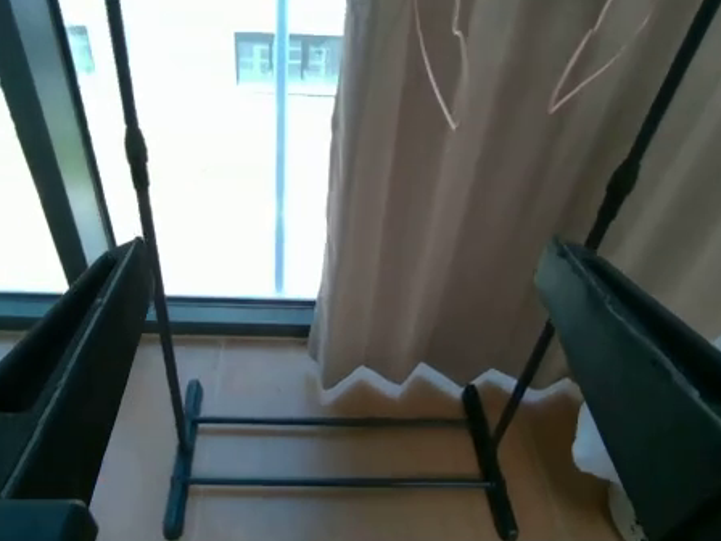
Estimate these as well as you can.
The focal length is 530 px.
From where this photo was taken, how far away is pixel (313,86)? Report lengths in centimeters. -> 116.3 cm
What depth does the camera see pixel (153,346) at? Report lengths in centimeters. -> 149.0 cm
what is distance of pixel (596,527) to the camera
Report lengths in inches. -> 51.0 in
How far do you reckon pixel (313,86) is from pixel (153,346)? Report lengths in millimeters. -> 868 mm
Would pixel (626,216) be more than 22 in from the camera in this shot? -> Yes
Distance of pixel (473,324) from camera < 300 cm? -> Yes
